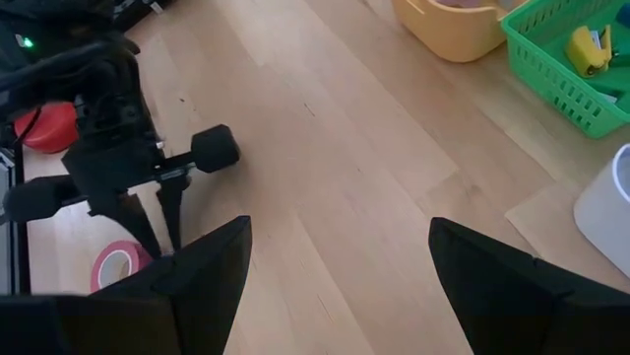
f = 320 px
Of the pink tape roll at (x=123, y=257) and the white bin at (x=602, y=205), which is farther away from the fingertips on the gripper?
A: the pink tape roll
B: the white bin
A
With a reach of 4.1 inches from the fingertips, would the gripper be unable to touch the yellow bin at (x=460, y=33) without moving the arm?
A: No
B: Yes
B
